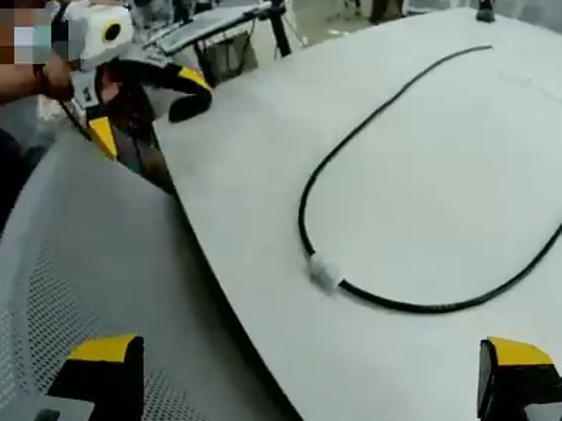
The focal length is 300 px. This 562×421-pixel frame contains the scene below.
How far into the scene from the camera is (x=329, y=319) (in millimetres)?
219

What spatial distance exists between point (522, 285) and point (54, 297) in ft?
1.165

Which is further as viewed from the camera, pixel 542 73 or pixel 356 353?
pixel 542 73

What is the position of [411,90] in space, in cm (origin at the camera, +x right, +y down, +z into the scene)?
(21.2, -19.5, 43.0)

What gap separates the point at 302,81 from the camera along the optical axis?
548 mm

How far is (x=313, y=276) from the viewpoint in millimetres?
250

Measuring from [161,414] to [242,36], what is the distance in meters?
2.090

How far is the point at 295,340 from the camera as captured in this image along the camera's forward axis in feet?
0.702

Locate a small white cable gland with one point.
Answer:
(322, 269)

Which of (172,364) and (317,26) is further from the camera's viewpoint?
(317,26)

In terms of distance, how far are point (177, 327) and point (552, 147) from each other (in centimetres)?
47.0

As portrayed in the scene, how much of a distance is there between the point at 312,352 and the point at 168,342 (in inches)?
4.41

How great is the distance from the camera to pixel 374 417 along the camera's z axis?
15.7 centimetres

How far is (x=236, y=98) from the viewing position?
569 millimetres

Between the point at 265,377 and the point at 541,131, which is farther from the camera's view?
the point at 541,131

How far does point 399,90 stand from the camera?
0.438m

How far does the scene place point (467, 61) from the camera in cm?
46.9

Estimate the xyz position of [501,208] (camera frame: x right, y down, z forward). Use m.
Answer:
(0.213, 0.000, 0.235)
